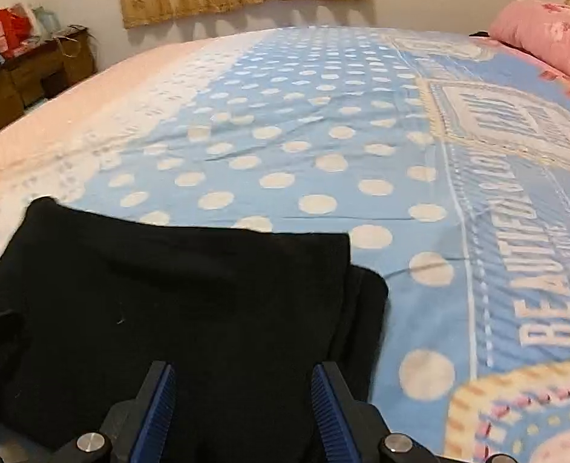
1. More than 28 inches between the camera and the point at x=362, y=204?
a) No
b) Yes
a
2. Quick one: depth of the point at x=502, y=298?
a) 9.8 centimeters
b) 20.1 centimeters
b
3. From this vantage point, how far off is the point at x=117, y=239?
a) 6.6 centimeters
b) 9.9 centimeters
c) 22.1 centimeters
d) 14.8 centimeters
c
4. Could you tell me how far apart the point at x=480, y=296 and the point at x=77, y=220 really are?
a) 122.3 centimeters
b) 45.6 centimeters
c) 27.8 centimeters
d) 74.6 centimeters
c
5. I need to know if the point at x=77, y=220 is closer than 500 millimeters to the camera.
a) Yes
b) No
a
